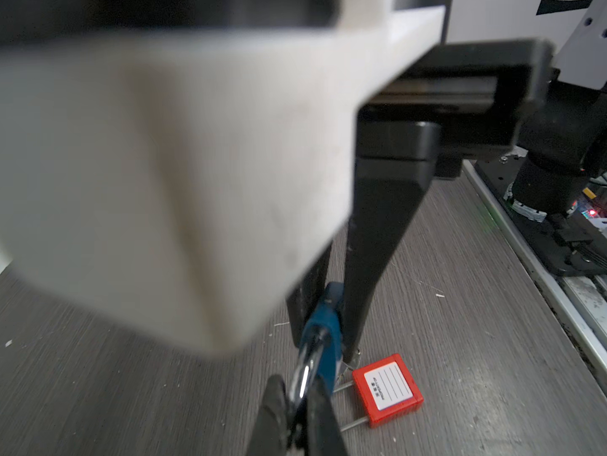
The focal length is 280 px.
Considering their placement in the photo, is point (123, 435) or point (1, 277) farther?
point (1, 277)

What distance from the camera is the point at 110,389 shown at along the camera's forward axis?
0.910ft

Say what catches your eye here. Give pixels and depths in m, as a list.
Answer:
- blue padlock (325, 330): 0.101 m

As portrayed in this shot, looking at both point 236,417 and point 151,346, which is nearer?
point 236,417

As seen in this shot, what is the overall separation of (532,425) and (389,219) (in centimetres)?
25.5

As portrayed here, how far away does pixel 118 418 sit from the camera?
0.850 ft

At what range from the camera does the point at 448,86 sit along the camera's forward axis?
75mm

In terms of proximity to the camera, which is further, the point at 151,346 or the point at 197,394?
the point at 151,346

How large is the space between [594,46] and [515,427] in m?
0.30

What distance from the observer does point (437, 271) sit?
0.33m

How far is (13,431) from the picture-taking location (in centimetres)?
26.1

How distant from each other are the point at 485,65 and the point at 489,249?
0.33m

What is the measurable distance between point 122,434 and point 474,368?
320 millimetres

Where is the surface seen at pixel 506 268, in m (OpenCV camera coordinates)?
(0.225, 0.042, 0.322)

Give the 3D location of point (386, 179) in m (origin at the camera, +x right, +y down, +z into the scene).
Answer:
(0.023, -0.013, 0.079)

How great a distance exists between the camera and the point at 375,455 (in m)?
0.22

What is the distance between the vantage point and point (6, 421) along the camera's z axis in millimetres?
268

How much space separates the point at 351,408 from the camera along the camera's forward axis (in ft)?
0.81
